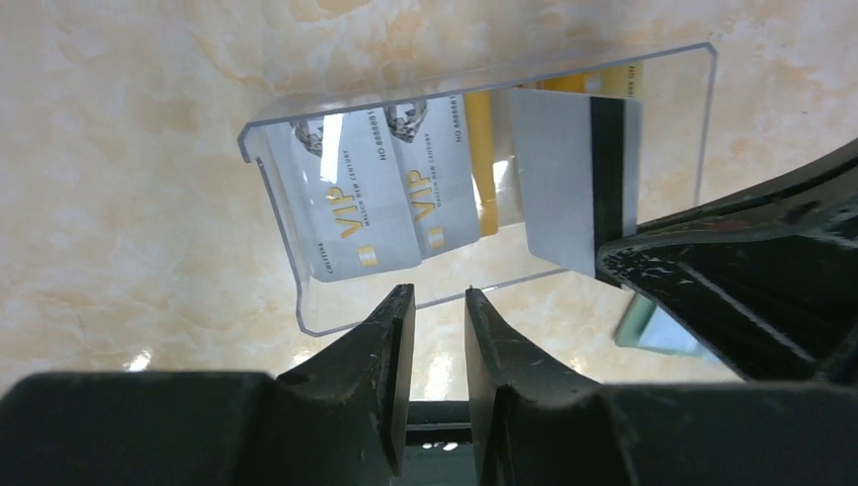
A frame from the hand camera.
The straight-line distance between the gripper tips and the whitish credit card @ (335, 157) is 9.0cm.
